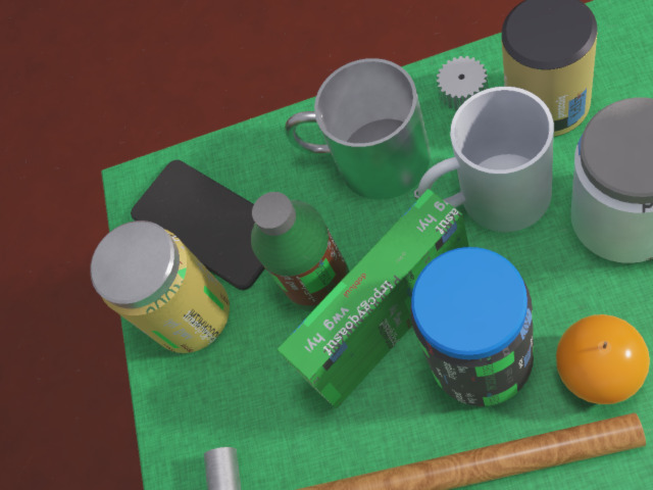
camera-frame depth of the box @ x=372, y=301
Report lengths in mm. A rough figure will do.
612 millimetres
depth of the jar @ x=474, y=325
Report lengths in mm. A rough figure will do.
542 millimetres
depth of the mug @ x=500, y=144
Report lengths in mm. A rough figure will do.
722 millimetres
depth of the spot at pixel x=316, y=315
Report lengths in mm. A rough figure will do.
618 millimetres
